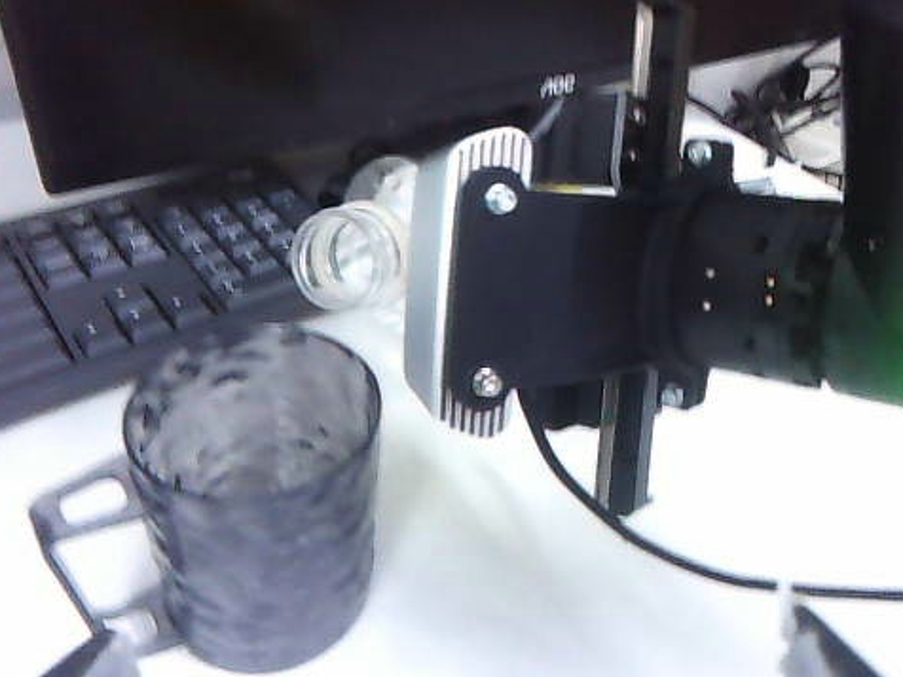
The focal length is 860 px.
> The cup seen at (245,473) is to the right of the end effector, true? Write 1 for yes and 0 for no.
0
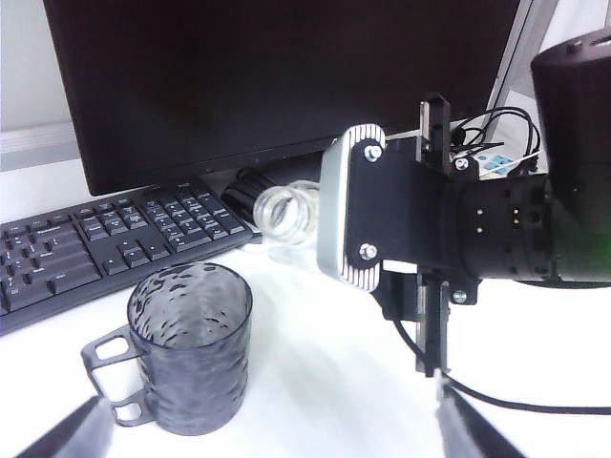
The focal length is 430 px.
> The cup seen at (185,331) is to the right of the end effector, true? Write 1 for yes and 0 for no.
0
